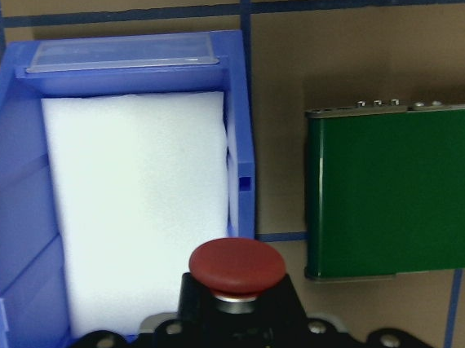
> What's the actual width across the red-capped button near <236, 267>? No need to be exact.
4 centimeters
